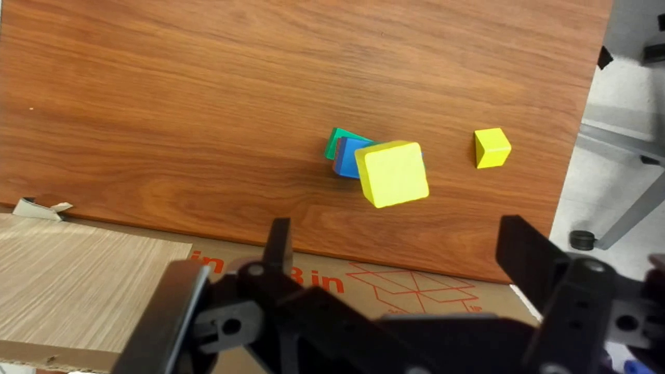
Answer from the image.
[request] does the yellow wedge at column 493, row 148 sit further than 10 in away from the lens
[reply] yes
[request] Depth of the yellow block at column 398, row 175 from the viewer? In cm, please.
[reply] 19.8 cm
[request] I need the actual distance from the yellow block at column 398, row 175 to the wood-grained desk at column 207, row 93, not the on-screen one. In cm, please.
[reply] 25.7 cm
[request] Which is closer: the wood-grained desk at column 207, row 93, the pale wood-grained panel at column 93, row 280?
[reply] the pale wood-grained panel
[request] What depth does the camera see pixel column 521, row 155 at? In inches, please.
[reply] 16.8 in
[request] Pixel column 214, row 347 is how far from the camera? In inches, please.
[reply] 4.4 in
